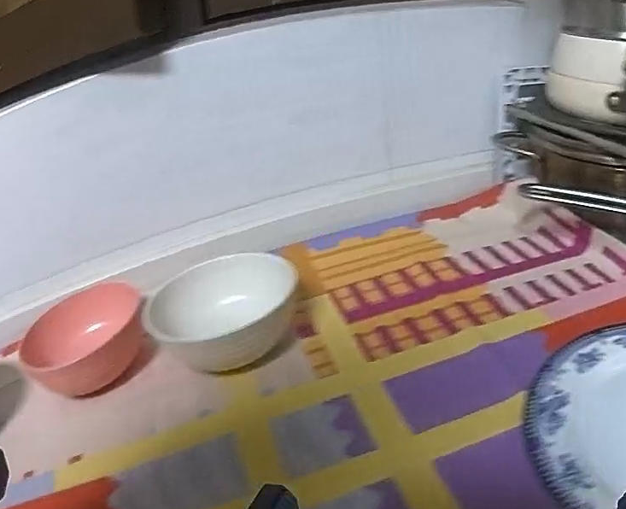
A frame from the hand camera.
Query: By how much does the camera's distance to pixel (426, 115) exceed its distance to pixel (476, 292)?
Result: ~0.126 m
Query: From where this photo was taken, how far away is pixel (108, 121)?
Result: ~0.489 m
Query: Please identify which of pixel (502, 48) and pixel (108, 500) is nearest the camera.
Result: pixel (108, 500)
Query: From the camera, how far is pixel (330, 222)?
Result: ~0.580 m
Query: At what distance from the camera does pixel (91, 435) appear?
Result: ~0.384 m
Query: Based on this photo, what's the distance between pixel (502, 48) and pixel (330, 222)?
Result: ~0.285 m
